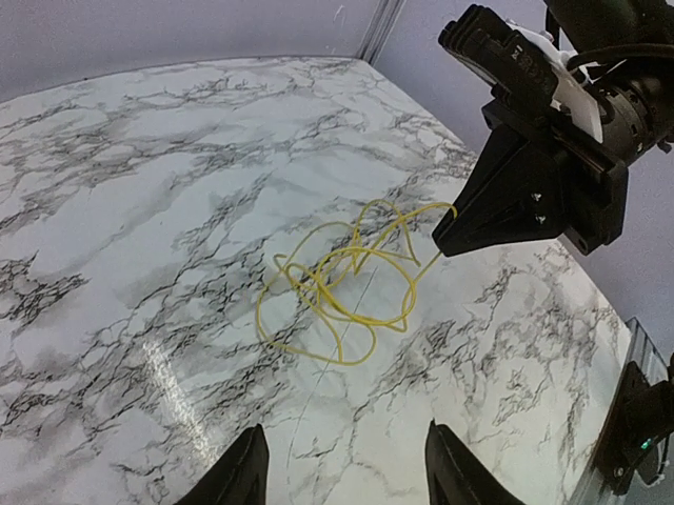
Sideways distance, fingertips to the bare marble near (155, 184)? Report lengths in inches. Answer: The off-center distance of the bare marble near (155, 184) from the gripper centerline is 6.8 inches left.
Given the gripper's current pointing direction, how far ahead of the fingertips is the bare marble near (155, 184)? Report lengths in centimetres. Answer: The approach depth from the fingertips to the bare marble near (155, 184) is about 22.6 centimetres.
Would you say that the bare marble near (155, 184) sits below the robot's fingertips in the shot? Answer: No.
